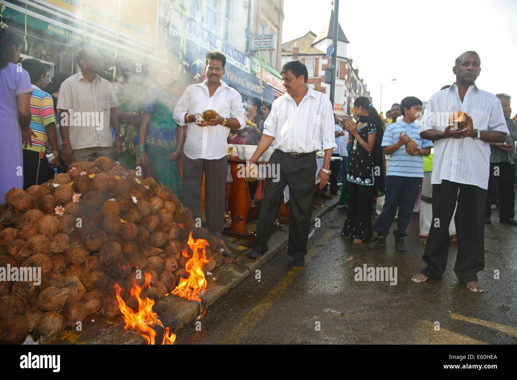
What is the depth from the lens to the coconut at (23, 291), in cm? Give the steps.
Edges: (11, 291), (39, 291)
True span parallel to the image plane ≈ 19.4 cm
Apparent span = 39 - 11 = 28 px
Focal length ≈ 350 px
Distance = focal length * true span / apparent span = 350 * 19.4 / 28 = 242.5 cm
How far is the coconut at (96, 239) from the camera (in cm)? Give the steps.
Edges: (82, 239), (106, 239)
True span parallel to the image plane ≈ 18.5 cm
Apparent span = 106 - 82 = 24 px
Distance = focal length * true span / apparent span = 350 * 18.5 / 24 = 269.8 cm
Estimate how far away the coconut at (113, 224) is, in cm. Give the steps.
Edges: (101, 224), (122, 224)
True span parallel to the image plane ≈ 16.8 cm
Apparent span = 122 - 101 = 21 px
Distance = focal length * true span / apparent span = 350 * 16.8 / 21 = 280.0 cm
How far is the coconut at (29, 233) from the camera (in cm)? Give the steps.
Edges: (18, 233), (38, 233)
True span parallel to the image plane ≈ 14.5 cm
Apparent span = 38 - 18 = 20 px
Distance = focal length * true span / apparent span = 350 * 14.5 / 20 = 253.8 cm
